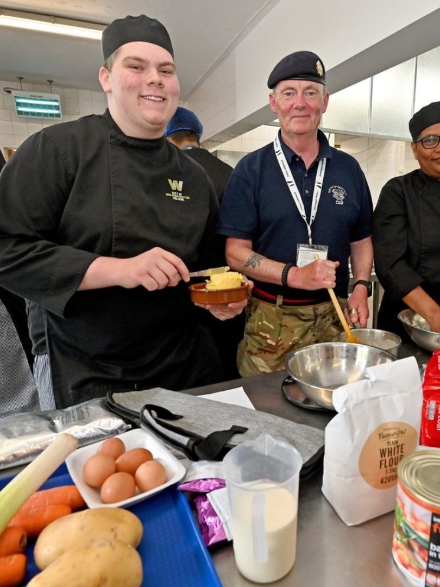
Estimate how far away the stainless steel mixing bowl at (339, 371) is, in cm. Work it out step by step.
Opposite edges: (313, 403), (379, 348)
Real size: about 24.6 cm
Size in the image = sqrt((379 - 313)^2 + (403 - 348)^2) = 86 px
Focal length: about 400 px
Depth = focal length * real size / size in the image = 400 * 24.6 / 86 = 114.4 cm
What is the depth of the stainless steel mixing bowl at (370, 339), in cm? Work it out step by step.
Opposite edges: (340, 333), (399, 350)
Real size: about 21.8 cm
Size in the image = sqrt((399 - 340)^2 + (350 - 333)^2) = 61 px
Depth = focal length * real size / size in the image = 400 * 21.8 / 61 = 143.0 cm
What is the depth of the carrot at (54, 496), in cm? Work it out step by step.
Opposite edges: (25, 503), (85, 505)
Real size: about 9.5 cm
Size in the image = sqrt((85 - 25)^2 + (505 - 503)^2) = 60 px
Depth = focal length * real size / size in the image = 400 * 9.5 / 60 = 63.3 cm
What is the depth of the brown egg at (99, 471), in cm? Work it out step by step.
Opposite edges: (99, 453), (99, 488)
Real size: about 5.9 cm
Size in the image = 488 - 453 = 35 px
Depth = focal length * real size / size in the image = 400 * 5.9 / 35 = 67.4 cm
